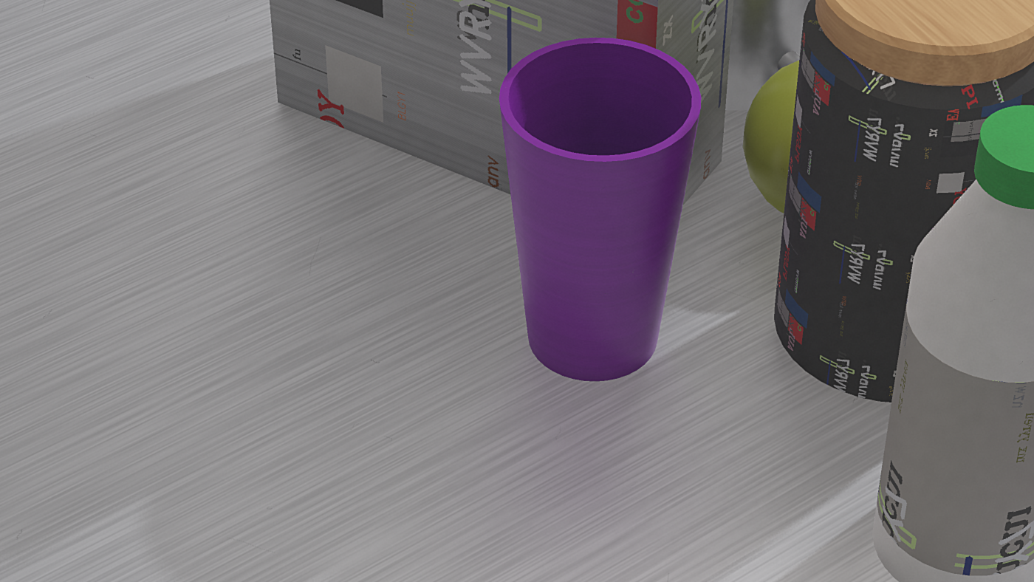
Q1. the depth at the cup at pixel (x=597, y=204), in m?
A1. 0.764

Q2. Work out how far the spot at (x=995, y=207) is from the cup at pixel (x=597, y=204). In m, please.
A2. 0.145

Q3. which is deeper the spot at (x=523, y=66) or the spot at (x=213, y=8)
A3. spot at (x=213, y=8)

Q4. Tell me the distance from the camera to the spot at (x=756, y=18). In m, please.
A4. 0.911

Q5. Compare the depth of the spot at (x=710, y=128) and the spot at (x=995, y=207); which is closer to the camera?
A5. spot at (x=995, y=207)

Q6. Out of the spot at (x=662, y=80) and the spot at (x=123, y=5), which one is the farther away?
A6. spot at (x=123, y=5)

